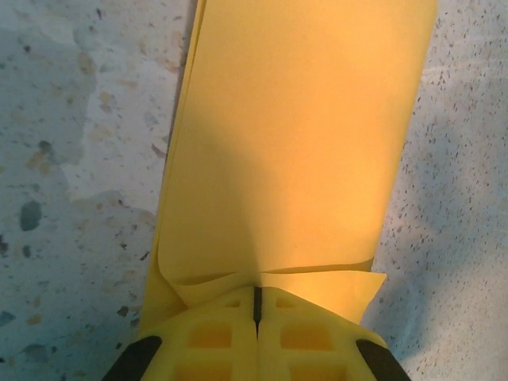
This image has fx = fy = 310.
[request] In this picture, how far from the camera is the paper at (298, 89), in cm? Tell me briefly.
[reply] Estimated at 8.9 cm.
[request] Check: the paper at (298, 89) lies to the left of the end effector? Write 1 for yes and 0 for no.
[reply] 0
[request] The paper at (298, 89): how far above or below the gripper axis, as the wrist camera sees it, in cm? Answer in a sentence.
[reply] It's 5.8 cm up.
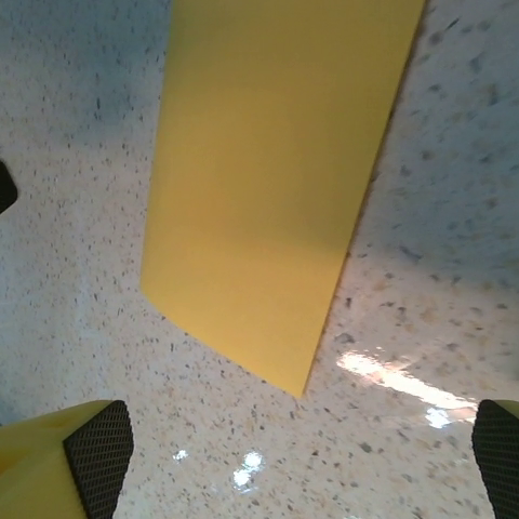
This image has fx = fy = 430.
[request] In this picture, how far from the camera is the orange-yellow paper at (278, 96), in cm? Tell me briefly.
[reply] Estimated at 13.7 cm.
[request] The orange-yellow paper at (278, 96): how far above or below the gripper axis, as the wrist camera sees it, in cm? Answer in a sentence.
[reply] It's 6.0 cm up.
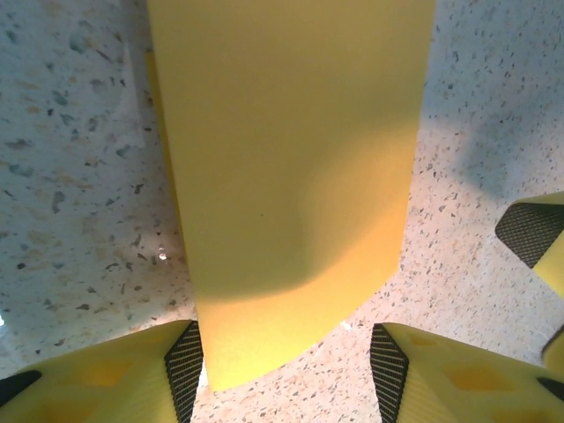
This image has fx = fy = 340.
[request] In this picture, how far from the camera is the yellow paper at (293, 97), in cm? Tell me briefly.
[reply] Estimated at 9.2 cm.
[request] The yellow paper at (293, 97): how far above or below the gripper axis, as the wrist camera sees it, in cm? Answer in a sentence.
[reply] It's 5.8 cm up.
